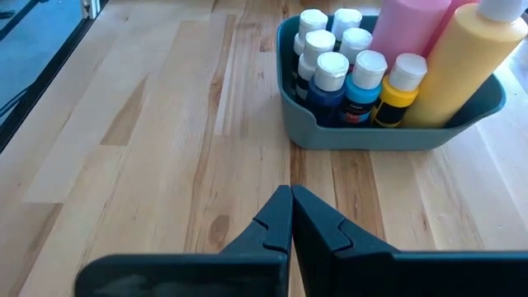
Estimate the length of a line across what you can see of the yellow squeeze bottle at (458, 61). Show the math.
Actual size ≈ 5.0 cm
Endpoints: (436, 41), (482, 83)
Size in the image = √((482 - 436)² + (83 - 41)²) = 62 px
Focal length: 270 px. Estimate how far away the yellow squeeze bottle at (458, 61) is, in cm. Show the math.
Depth = focal length × actual size / size in the image = 270 × 5.0 / 62 = 21.8 cm
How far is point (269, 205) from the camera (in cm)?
8.3
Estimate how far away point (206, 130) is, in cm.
31.0
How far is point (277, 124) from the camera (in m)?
0.316
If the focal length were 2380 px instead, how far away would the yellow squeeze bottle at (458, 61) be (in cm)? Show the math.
Depth = focal length × actual size / size in the image = 2380 × 5.0 / 62 = 191.9 cm
